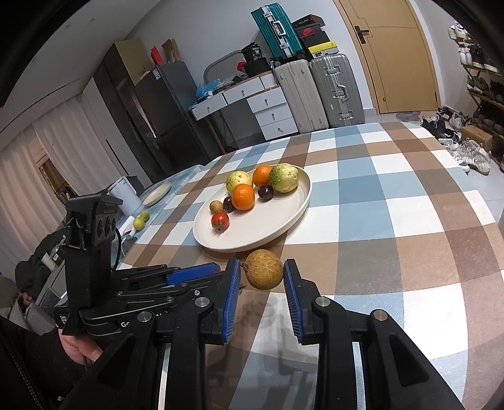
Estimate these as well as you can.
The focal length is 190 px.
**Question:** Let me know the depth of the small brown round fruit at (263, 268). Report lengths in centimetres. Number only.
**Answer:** 11.8

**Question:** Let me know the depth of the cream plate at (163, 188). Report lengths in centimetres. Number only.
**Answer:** 95.8

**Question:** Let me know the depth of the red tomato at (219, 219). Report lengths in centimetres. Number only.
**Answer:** 28.3

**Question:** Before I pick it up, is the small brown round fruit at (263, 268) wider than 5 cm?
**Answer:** nope

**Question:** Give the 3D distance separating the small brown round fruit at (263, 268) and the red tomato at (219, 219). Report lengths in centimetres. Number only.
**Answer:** 17.9

